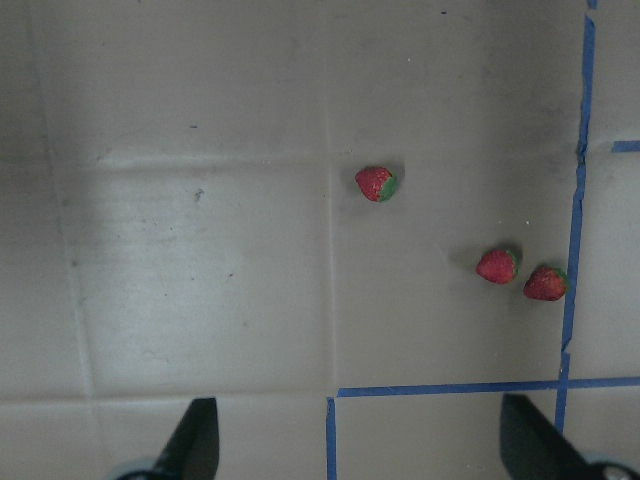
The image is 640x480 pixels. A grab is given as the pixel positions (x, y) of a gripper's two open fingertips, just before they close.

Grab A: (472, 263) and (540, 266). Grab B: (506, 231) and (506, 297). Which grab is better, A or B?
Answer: B

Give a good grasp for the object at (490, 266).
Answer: [[477, 287], [515, 241]]

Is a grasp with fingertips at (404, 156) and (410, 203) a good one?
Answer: No

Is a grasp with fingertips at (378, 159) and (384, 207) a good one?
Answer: Yes

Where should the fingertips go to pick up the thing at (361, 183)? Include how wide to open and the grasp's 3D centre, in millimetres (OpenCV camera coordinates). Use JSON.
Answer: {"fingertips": [[358, 205], [396, 161]], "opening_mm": 53, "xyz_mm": [52, -53, 428]}

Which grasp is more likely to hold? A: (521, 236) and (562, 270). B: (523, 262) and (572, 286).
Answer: B

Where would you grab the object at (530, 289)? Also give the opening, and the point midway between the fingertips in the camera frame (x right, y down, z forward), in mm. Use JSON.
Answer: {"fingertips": [[524, 307], [562, 257]], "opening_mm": 60, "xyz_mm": [215, 40, 450]}

